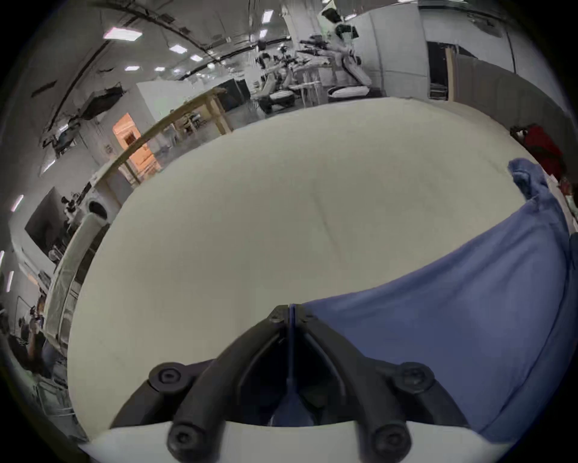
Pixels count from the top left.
From where the camera stands, is the surface at x=169, y=177 or the surface at x=161, y=255 closer? Tell me briefly.

The surface at x=161, y=255.

How far back from the lens is the surface at x=312, y=241? Measure in mm. Tell me briefly.

Roughly 174 mm.

Does the camera see the surface at x=183, y=278 at a greater distance than the surface at x=307, y=105? Write 1 for yes and 0 for no.

0

